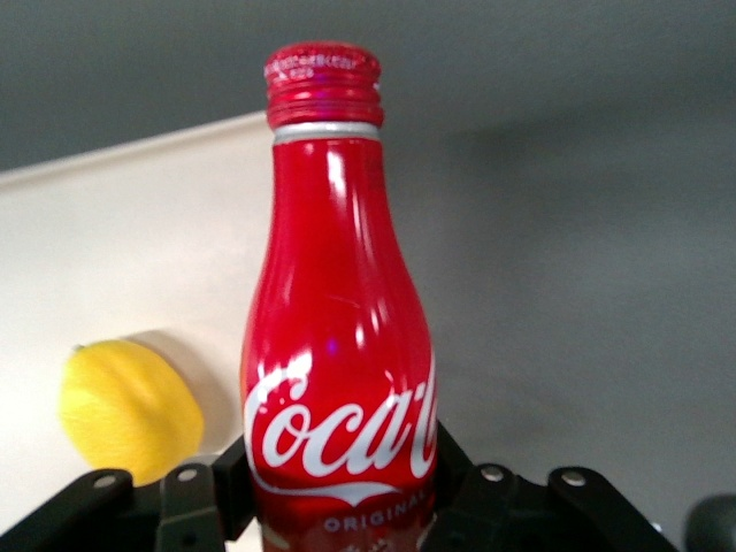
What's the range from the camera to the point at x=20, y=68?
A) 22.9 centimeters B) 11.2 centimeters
A
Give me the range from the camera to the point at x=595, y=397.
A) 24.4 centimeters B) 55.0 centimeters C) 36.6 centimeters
A
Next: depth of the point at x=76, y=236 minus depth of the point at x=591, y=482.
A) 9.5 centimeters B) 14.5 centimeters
B
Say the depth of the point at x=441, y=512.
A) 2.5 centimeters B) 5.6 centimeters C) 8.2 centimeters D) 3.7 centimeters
C
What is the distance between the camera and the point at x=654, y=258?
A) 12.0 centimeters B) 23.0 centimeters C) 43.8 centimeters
B
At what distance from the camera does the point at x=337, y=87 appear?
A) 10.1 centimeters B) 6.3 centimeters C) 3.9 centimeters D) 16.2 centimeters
A
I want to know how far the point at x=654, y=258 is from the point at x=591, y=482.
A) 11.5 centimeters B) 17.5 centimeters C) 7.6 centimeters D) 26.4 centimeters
B
